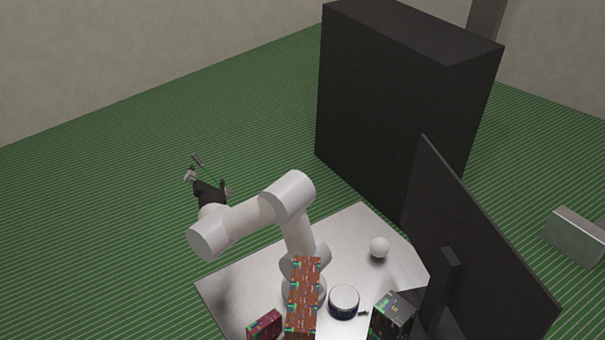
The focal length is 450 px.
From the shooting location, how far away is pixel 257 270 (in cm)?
129.2

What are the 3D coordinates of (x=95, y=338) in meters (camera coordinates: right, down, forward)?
(-0.883, 0.720, 1.902)

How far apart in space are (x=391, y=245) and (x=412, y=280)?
140 millimetres

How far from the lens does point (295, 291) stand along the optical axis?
2.998 feet

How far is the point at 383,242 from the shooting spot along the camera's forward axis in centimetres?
131.0

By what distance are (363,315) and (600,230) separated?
1.67 m

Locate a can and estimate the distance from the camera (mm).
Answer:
(343, 300), 1180 mm

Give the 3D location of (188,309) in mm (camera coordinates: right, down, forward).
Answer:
(-514, 634, 2024)

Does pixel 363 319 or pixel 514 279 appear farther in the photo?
pixel 363 319

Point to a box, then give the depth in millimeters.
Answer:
(264, 329), 1073 millimeters

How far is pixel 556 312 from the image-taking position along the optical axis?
2.340 ft

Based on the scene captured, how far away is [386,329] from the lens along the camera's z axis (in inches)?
39.00

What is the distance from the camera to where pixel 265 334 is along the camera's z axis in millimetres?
1089

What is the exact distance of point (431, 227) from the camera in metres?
1.09

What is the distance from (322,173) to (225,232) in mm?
1805

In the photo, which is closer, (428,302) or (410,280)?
(428,302)

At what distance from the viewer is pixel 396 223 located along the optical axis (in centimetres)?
245.1

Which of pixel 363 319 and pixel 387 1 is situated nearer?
pixel 363 319

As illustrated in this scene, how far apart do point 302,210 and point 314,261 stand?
0.14 metres
